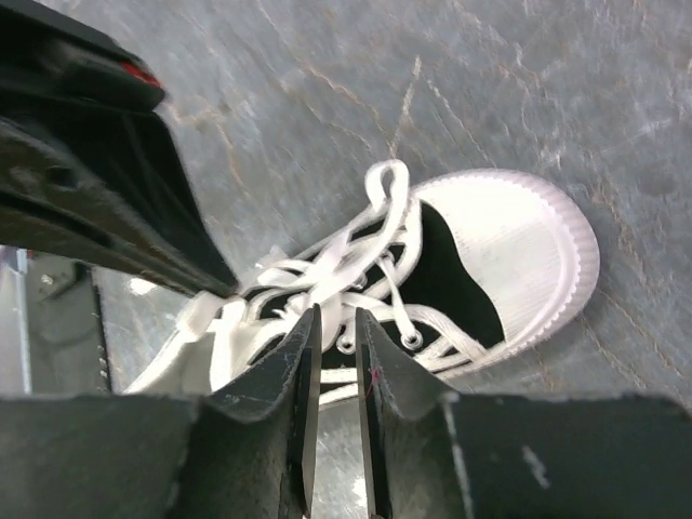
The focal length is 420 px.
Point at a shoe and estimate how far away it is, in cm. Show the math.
Pixel: (471, 264)
Opposite edges: (178, 322), (592, 231)
Span in pixels = √((592 - 178)² + (322 - 231)²) = 424 px
True span ≈ 16.9 cm
Depth = focal length × true span / span in pixels = 420 × 16.9 / 424 = 16.7 cm
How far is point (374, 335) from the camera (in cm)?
11.5
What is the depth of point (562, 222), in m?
0.16
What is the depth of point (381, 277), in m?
0.19
